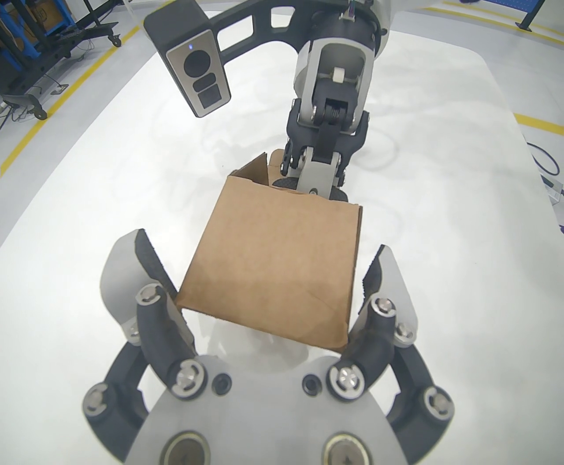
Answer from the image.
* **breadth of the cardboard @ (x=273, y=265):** 8.2 cm
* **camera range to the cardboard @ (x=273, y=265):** 10.8 cm
